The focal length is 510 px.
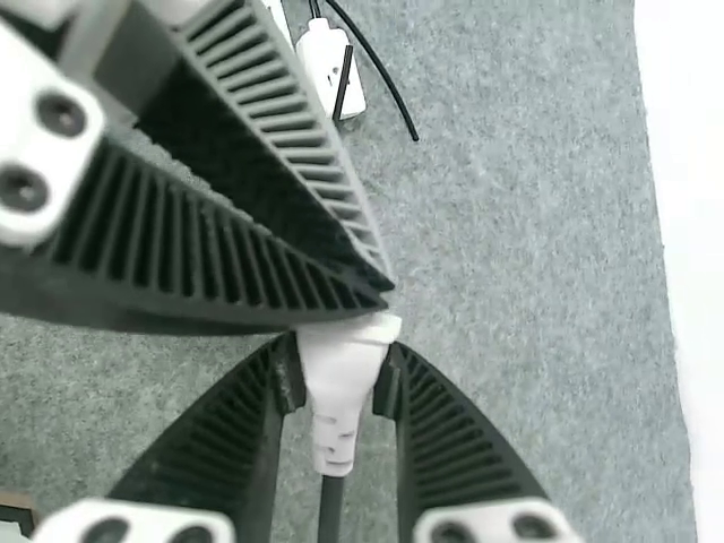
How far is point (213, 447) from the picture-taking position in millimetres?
91

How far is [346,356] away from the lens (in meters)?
0.123

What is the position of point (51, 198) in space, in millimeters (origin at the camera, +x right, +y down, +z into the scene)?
(-37, -8, 62)

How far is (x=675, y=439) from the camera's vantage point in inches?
18.21

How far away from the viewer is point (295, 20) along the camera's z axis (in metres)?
0.326

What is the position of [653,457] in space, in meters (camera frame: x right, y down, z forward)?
(0.256, 0.166, 0.446)

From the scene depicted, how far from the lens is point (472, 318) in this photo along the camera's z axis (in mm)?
372

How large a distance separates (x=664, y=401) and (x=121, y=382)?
44.4 centimetres

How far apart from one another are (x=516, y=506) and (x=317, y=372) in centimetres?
6.0

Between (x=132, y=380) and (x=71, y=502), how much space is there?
63 mm

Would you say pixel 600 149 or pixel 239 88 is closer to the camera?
pixel 239 88

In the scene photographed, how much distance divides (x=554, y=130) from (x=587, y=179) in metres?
0.052

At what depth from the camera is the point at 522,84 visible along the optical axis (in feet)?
1.340

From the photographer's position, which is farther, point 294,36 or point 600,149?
point 600,149

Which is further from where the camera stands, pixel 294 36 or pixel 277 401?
pixel 294 36

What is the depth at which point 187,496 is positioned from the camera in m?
0.079

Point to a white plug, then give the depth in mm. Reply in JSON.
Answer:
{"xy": [338, 399], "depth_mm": 126}

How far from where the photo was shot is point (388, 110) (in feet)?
1.148
